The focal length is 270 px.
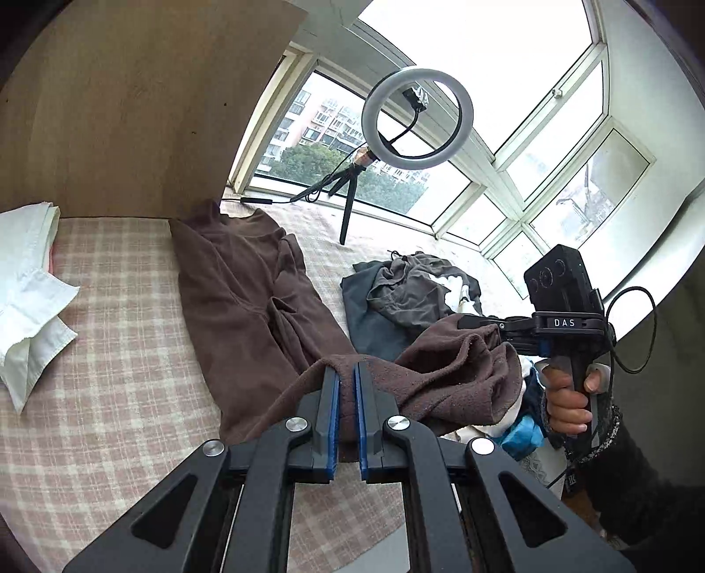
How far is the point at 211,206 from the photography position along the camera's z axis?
385mm

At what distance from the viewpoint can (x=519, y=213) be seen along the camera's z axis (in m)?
1.364

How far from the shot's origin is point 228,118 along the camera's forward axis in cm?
31.7

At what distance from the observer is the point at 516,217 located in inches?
55.76

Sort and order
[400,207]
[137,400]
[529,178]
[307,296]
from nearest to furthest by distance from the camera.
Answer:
[137,400]
[307,296]
[400,207]
[529,178]

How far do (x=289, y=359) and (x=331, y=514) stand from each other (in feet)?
0.636

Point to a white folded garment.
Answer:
[31,282]

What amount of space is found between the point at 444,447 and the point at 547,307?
249 mm

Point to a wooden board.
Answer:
(132,110)

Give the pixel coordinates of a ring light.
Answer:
(417, 118)

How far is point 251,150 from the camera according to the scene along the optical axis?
463 mm

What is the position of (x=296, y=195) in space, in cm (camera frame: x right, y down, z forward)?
(-12.5, -24.7, 61.4)

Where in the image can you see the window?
[397, 185]

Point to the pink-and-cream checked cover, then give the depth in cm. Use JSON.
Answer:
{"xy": [124, 309], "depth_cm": 24.1}

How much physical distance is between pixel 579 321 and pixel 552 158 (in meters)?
1.592

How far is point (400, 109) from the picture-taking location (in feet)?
1.684

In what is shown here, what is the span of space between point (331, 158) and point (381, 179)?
0.208 m

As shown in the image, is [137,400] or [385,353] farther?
[385,353]

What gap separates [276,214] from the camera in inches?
21.78

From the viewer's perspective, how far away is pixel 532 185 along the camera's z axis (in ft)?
4.036

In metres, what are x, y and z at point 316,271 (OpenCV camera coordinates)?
(-0.060, -0.050, 0.505)

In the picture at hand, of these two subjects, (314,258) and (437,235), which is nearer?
(314,258)
